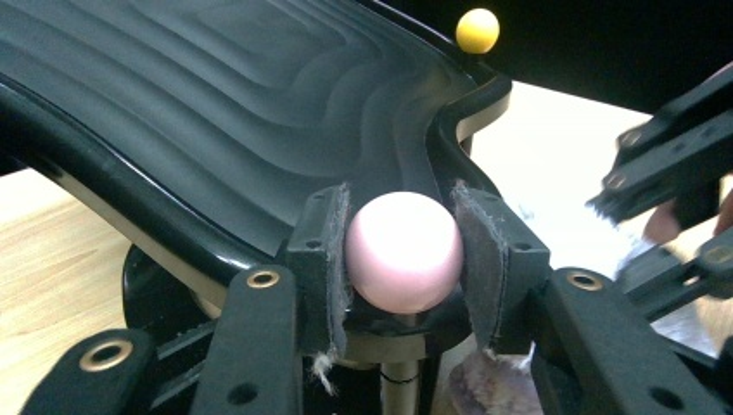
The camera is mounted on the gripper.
How far from the camera would you say point x=125, y=187 is? Roughly is fine.
Answer:
131 millimeters
Please compute the straight-line distance between point x=125, y=187 and point x=261, y=127. Roughly is fine.
Answer:
71 millimeters
How far does point x=642, y=165 sit from point x=18, y=272? Roughly is fine.
Answer:
391 millimeters
distance from camera to point x=642, y=165? Roughly is fine.
Answer:
141 millimeters
Checking: how far is point x=308, y=220 from point x=422, y=343? Roughly is fine.
Answer:
49 millimeters
How far away from the viewer does point x=388, y=289 sit? Roughly is fine.
Answer:
90 millimeters
At what distance from the camera does point x=261, y=127 appear? Roughly is fine.
Answer:
184 millimeters
What's nearer the camera in this picture, point x=308, y=220 or point x=18, y=272?
Answer:
point x=308, y=220
